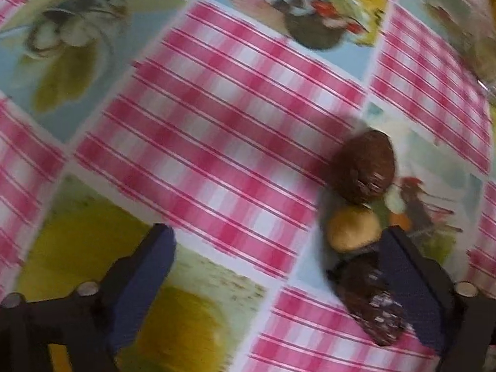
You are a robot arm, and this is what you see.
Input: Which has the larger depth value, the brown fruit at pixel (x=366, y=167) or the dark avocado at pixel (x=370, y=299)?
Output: The brown fruit
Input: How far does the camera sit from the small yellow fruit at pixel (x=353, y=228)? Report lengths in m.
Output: 0.135 m
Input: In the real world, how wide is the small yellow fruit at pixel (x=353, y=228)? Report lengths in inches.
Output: 1.1 in
